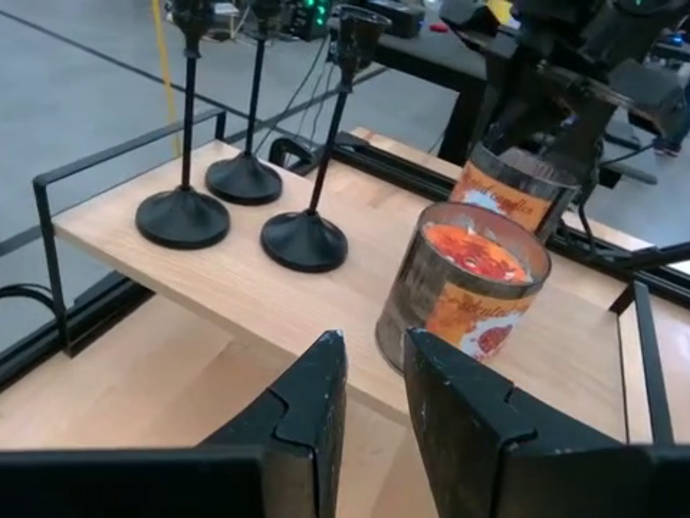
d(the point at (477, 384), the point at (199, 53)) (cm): 26.9
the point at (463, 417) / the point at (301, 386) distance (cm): 2.6
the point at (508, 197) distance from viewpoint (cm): 31.1
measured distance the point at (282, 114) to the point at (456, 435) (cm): 309.2
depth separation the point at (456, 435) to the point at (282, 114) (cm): 291.0
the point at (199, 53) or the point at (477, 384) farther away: point at (199, 53)
